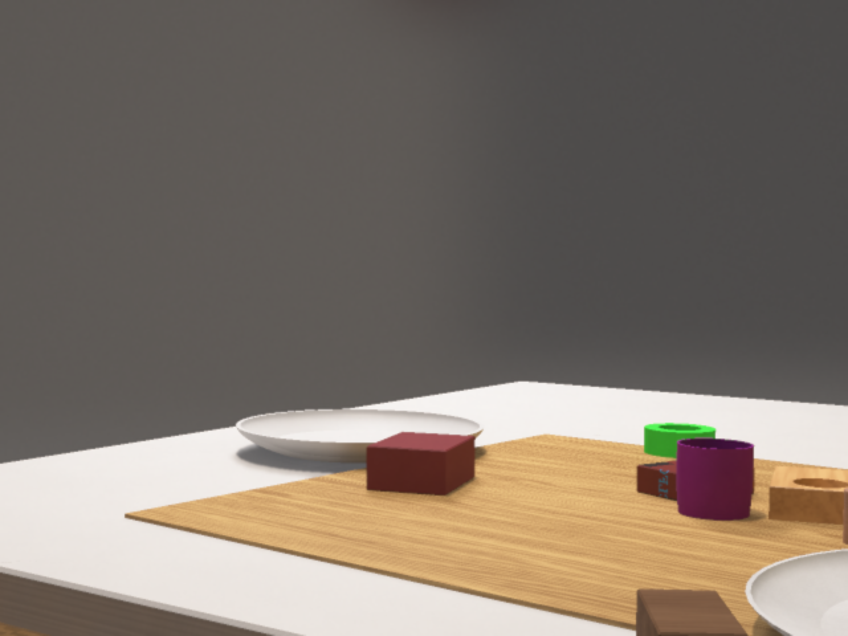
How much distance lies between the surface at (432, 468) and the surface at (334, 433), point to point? 233 mm
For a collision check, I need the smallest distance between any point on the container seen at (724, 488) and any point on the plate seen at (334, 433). 191 mm
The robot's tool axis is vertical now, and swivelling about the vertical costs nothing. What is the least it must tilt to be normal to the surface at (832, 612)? 2°
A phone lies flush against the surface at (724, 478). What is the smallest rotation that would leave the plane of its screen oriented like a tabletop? 89°
